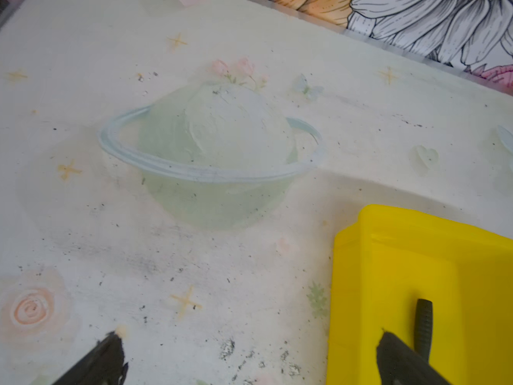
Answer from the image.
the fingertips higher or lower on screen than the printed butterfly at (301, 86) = Lower.
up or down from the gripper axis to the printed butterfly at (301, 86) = Up.
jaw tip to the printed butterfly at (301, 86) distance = 0.360 metres.
